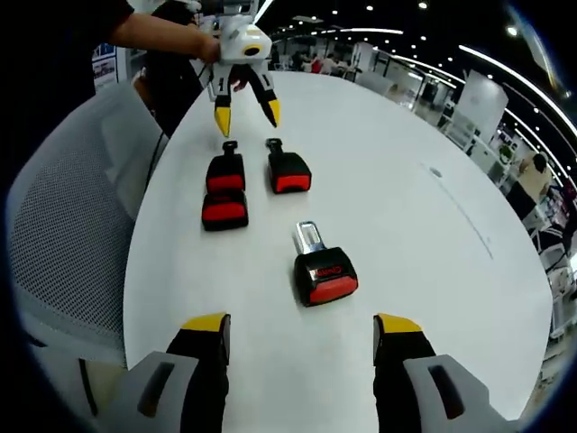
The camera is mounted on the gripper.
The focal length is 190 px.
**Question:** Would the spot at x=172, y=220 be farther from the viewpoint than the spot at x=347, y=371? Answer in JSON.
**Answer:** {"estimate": true}

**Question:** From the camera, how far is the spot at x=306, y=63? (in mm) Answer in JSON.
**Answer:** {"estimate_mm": 3487}

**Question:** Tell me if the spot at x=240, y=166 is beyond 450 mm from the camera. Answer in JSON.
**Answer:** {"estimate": false}

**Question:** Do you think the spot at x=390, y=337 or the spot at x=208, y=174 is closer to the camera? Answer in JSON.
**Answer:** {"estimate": "spot at x=390, y=337"}

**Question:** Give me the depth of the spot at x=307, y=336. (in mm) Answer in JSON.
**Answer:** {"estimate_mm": 150}

